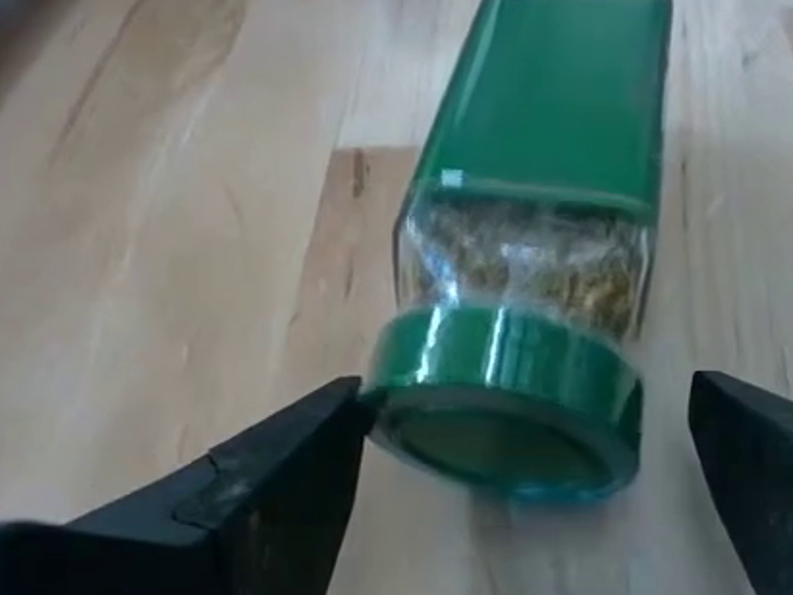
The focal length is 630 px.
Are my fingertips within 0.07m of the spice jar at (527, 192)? Yes
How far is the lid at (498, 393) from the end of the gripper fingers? 0.03m from the fingertips.
